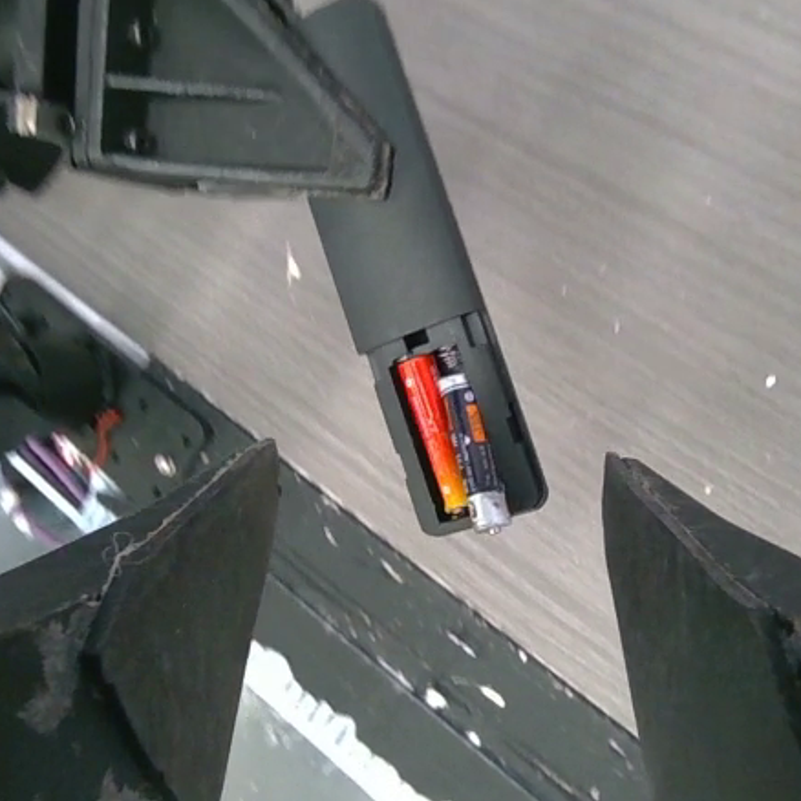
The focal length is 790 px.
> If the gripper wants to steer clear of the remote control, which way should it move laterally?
right
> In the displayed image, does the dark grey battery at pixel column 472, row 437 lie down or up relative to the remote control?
down
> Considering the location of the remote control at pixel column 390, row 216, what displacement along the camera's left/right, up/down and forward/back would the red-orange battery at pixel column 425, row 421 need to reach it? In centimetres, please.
left by 1, then up by 6, then back by 0
